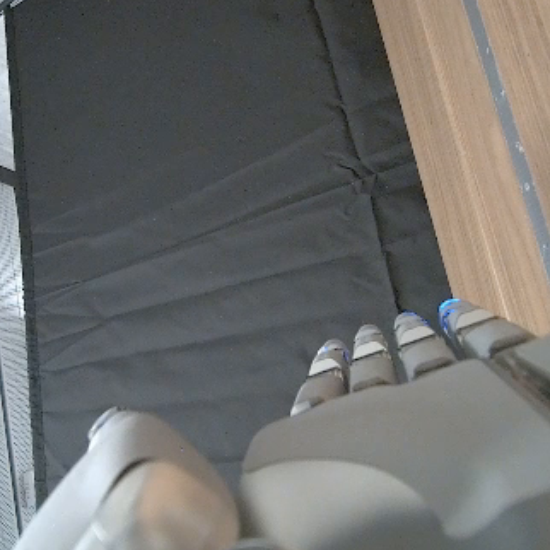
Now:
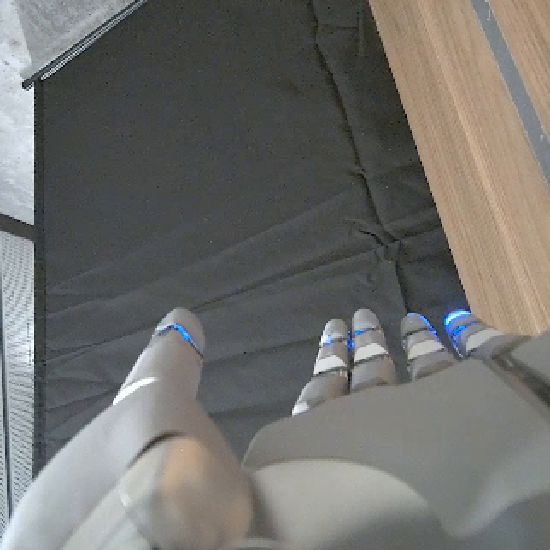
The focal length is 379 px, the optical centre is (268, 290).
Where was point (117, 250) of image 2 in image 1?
[100, 188]
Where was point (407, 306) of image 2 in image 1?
[380, 238]
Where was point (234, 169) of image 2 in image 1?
[216, 104]
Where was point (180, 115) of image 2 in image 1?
[159, 46]
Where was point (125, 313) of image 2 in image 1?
[111, 250]
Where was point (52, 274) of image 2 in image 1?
[35, 213]
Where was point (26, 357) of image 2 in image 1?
[14, 297]
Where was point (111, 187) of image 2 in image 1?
[91, 123]
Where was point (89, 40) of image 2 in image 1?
out of view
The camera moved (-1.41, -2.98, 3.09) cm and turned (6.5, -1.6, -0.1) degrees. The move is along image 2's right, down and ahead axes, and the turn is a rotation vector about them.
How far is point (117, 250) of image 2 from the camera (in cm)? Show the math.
Match in image 1: (100, 188)
Lens distortion: small, but non-square pixels can throw off triangulation
Depth ≈ 83.1 cm
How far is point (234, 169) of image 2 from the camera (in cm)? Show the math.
Match in image 1: (216, 104)
Lens distortion: small, but non-square pixels can throw off triangulation
Depth ≈ 73.8 cm
